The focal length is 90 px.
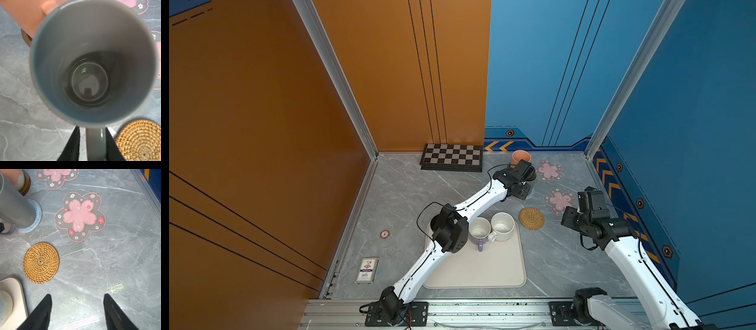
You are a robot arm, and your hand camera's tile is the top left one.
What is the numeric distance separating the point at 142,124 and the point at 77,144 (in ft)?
0.453

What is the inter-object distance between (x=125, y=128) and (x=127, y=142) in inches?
0.86

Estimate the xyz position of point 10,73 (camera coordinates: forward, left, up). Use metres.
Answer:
(0.187, 0.130, 0.012)

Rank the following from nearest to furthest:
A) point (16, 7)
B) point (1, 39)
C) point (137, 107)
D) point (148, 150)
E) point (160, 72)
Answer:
point (137, 107) → point (16, 7) → point (148, 150) → point (160, 72) → point (1, 39)

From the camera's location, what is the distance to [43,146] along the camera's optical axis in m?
0.162

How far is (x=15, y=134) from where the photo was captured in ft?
0.554

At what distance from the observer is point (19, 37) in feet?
0.650

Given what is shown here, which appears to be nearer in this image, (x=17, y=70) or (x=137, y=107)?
(x=137, y=107)

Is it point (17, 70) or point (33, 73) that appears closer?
point (33, 73)

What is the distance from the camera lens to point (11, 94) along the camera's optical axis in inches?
7.11

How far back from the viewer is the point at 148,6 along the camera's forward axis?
190mm

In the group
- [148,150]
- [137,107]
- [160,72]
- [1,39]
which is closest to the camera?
[137,107]

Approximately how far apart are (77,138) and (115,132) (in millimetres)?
112

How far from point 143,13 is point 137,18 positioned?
0.196 m

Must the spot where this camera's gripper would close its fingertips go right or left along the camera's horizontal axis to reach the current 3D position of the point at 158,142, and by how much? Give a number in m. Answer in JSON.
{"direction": "right", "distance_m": 0.126}

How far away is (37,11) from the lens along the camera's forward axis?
0.103m

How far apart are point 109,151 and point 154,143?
0.148 meters

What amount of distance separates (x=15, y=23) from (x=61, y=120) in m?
0.207

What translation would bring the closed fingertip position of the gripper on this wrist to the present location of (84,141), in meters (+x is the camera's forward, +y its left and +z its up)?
(0.064, 0.003, -0.050)

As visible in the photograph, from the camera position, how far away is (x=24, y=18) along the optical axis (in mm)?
114

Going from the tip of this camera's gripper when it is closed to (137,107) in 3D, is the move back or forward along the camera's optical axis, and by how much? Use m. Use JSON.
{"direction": "back", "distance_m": 0.046}

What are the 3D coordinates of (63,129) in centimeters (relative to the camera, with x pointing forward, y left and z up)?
(16.4, 2.8, -8.0)

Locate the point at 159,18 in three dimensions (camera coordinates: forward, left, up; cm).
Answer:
(18.4, -18.1, 13.3)

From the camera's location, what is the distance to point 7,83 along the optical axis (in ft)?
0.604

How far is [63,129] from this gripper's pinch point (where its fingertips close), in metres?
0.086

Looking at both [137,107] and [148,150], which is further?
[148,150]

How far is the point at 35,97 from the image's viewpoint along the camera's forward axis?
6.95 inches
